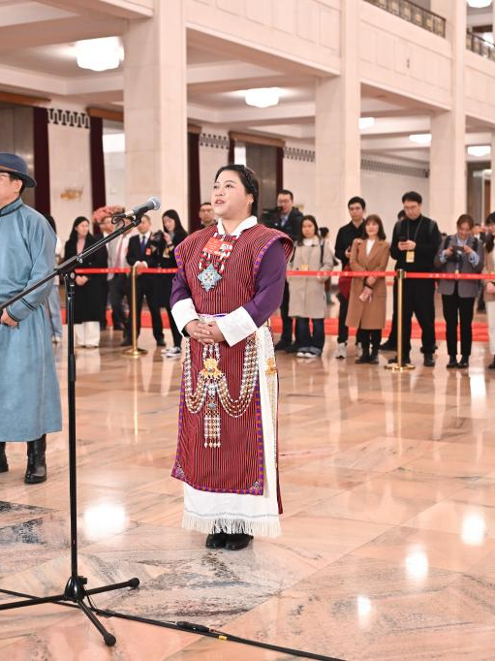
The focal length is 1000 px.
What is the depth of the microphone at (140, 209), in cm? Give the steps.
Edges: (116, 216), (160, 200)
Actual size across the line of sight ≈ 16.1 cm
Size in the image = √((160 − 116)² + (216 − 200)²) = 47 px
Depth = focal length × actual size / size in the image = 1000 × 16.1 / 47 = 342.6 cm
